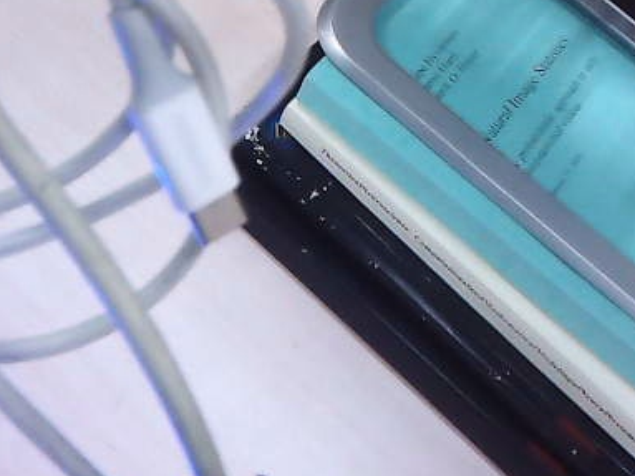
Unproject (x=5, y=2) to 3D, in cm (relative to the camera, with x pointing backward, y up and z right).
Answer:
(-42.3, 13.4, -17.7)

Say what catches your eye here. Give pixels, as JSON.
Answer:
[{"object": "white charging cable", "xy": [85, 218]}]

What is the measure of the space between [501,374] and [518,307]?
37 millimetres

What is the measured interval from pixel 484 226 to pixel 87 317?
19.9 centimetres

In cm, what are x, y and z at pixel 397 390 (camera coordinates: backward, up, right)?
(-40.8, -8.1, 4.3)

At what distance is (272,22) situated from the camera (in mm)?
468

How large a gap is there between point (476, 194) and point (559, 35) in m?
0.108

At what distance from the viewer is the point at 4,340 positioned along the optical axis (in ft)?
1.188

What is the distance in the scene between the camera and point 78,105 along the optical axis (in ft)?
1.360

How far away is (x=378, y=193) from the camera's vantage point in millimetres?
371

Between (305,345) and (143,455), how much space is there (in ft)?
0.319

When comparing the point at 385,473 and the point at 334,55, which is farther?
the point at 385,473

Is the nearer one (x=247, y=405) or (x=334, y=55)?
(x=334, y=55)

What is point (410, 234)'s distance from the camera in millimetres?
376

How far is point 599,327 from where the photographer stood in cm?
34.8

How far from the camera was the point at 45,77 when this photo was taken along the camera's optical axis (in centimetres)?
41.5

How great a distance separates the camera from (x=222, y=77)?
1.461 feet
